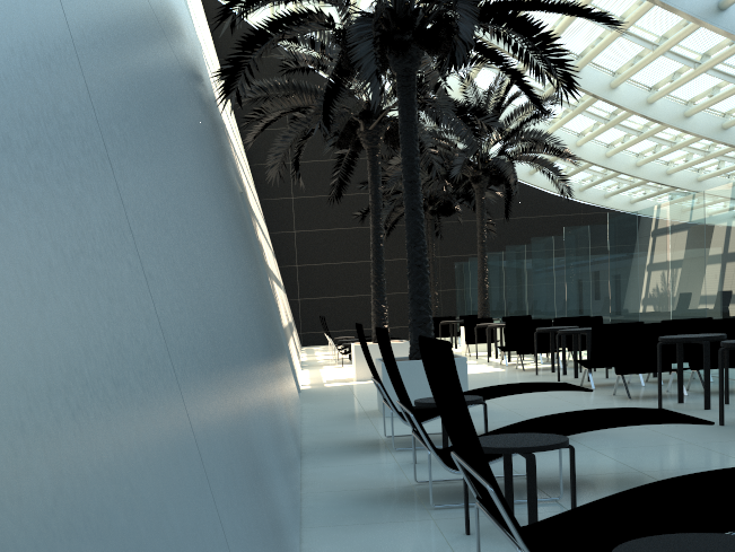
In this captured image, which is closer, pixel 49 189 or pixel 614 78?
pixel 49 189

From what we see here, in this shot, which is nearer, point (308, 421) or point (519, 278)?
point (308, 421)

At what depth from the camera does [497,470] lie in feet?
24.4

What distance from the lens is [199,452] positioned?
2.59 meters

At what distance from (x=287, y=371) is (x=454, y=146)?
14402 mm

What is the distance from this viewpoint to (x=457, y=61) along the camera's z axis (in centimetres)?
1041

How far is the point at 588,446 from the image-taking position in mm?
8371

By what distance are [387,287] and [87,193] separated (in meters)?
34.7

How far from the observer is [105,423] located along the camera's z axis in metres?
1.62

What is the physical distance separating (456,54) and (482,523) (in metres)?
5.98

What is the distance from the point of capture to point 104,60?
3141 mm

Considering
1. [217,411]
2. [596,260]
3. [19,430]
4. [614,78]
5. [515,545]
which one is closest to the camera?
[19,430]

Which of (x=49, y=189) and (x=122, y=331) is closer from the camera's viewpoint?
(x=49, y=189)

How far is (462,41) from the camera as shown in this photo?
1044 centimetres

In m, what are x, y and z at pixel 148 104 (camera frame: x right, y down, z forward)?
(-0.90, -0.70, 4.17)

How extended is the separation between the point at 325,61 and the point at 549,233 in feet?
66.8

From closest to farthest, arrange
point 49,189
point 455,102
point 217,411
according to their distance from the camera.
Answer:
point 49,189 < point 217,411 < point 455,102

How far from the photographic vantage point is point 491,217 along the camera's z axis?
37136 millimetres

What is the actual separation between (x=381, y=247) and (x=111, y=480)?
646 inches

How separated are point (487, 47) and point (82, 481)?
12.2 metres

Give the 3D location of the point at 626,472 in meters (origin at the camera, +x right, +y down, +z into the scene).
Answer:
(1.86, 1.41, 7.05)

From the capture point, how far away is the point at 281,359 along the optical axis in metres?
11.1

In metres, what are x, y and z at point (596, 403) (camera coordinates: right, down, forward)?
(2.71, 1.51, 11.68)
